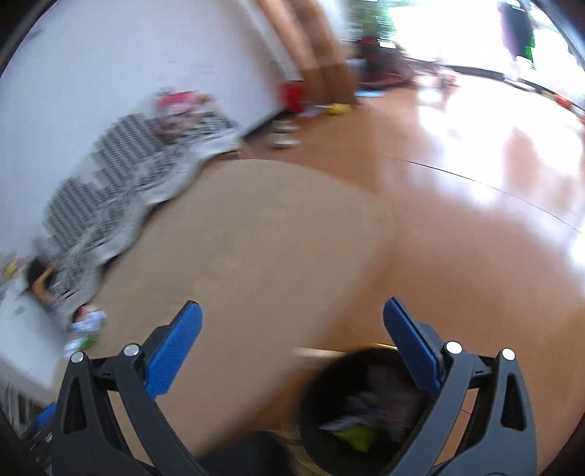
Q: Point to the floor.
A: (475, 220)
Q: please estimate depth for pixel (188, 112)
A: Approx. 117.5 cm
